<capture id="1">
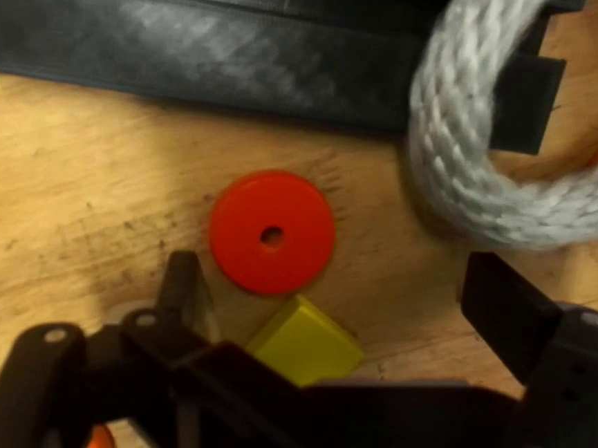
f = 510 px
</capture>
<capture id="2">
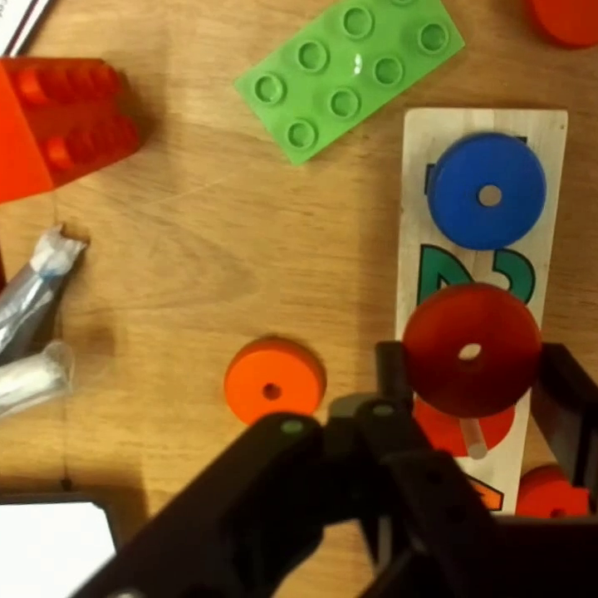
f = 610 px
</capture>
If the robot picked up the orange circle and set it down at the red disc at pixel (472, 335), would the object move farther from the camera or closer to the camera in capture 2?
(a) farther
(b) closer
b
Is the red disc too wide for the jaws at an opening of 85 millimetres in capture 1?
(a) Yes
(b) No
b
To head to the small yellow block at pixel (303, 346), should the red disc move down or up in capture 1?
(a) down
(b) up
a
